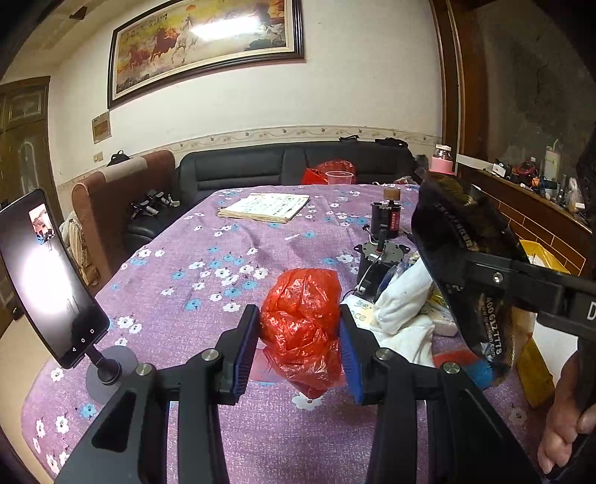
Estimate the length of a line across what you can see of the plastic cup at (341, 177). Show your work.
Real size ≈ 7.4 cm
Endpoints: (326, 178), (354, 177)
Size in pixels = sqrt((354 - 326)^2 + (178 - 177)^2) = 28 px
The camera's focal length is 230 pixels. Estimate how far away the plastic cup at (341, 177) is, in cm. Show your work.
Depth = focal length * real size / size in pixels = 230 * 7.4 / 28 = 60.8 cm
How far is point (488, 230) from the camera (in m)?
0.075
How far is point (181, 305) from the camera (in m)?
0.269
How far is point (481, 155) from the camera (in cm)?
111.5
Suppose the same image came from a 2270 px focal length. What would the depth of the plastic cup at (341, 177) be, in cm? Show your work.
Depth = focal length * real size / size in pixels = 2270 * 7.4 / 28 = 599.9 cm
